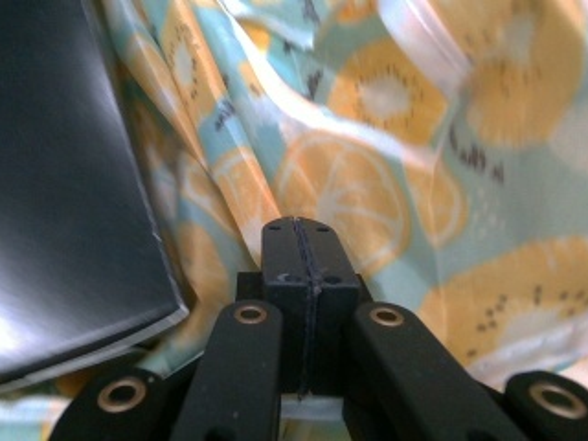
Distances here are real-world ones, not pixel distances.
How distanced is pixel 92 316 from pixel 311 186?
81 mm

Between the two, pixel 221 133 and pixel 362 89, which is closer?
pixel 221 133

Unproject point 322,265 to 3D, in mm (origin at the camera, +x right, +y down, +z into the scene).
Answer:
(6, 9, 82)

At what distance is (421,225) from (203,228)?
0.075 meters

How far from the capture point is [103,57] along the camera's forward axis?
107 millimetres

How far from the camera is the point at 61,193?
3.60 inches

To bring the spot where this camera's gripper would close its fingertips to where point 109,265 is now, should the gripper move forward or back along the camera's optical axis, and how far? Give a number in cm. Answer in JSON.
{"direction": "back", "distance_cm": 2.5}

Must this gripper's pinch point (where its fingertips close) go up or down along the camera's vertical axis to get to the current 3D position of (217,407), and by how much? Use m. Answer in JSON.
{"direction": "down", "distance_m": 0.017}

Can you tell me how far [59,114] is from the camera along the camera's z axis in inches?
3.86

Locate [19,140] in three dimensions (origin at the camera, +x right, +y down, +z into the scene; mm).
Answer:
(-70, -20, 94)

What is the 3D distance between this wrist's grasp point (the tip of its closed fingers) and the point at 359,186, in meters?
0.043

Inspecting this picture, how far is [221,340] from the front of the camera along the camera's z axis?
0.205 feet

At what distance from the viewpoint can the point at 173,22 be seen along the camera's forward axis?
0.420 feet

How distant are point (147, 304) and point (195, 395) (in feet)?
0.131

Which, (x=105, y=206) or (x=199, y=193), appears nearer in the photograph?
(x=105, y=206)

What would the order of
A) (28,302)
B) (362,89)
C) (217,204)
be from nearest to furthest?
(28,302) < (217,204) < (362,89)

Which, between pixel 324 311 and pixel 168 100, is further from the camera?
pixel 168 100

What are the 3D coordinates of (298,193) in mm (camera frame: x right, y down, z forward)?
(1, -9, 135)

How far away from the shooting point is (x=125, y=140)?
0.098 metres

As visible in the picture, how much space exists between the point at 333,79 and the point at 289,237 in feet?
0.319

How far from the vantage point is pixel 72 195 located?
0.301ft

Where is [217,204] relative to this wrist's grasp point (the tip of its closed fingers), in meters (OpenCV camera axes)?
(-0.022, -0.011, 0.011)

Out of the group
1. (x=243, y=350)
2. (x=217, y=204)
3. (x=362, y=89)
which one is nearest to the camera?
(x=243, y=350)

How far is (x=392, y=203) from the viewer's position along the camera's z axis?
5.60 inches

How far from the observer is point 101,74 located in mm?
104

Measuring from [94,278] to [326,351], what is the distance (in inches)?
2.10

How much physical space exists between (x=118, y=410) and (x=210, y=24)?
115mm
